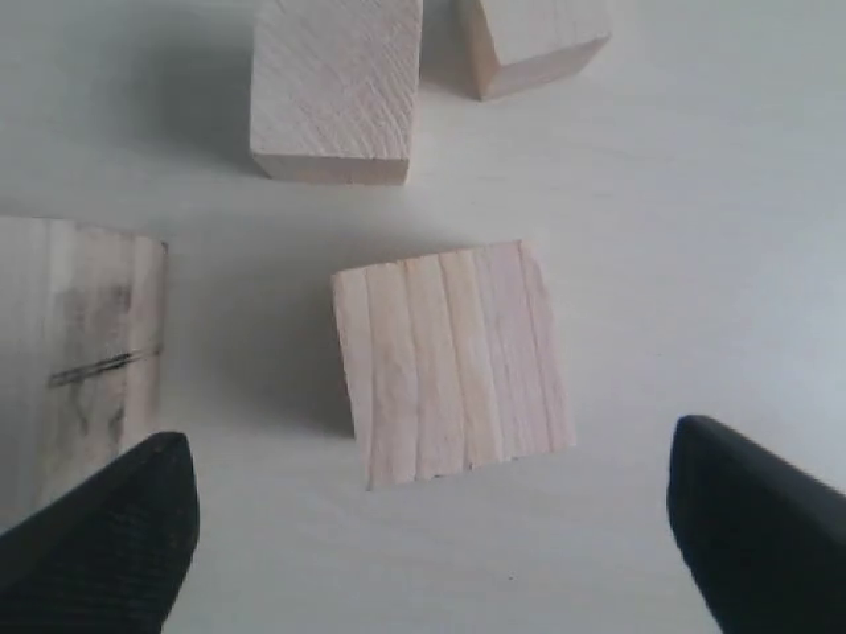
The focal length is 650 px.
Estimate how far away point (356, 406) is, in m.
0.177
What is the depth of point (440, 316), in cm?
17.9
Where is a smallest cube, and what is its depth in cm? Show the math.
Position in the image: (451, 346)
Edge pixels: (433, 254), (470, 468)
Size in the image = sqrt((470 - 433)**2 + (468 - 254)**2) = 217 px
True size ~ 6.0 cm
Depth = focal length * true size / size in the image = 650 * 6.0 / 217 = 18.0 cm
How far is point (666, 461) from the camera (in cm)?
24.6
